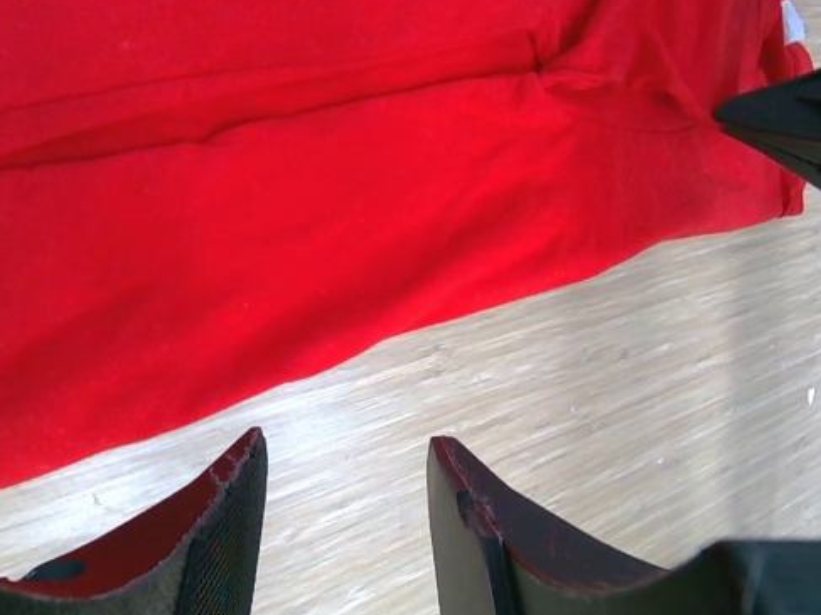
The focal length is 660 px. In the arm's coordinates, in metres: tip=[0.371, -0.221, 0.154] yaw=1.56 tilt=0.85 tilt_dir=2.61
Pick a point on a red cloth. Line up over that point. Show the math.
Red cloth: pixel (140, 187)
Where the gripper would land: (189, 358)
Offset right in the picture ≈ -0.015 m
Offset up in the picture ≈ 0.065 m
Picture right, in the arm's axes = (cos(yaw), sin(yaw)) = (cos(1.56), sin(1.56)) = (0.011, 1.000)
Picture up, in the arm's axes = (-sin(yaw), cos(yaw)) = (-1.000, 0.011)
Move = offset right · picture right + offset up · picture up = -0.015 · (0.011, 1.000) + 0.065 · (-1.000, 0.011) = (-0.065, -0.014) m
Target = tip + move = (0.371, -0.221) + (-0.065, -0.014) = (0.306, -0.235) m
Length of the move = √((-0.065)² + (-0.014)²) = 0.066 m
Already lined up (within 0.02 m)? 0.066 ≥ 0.02, so no
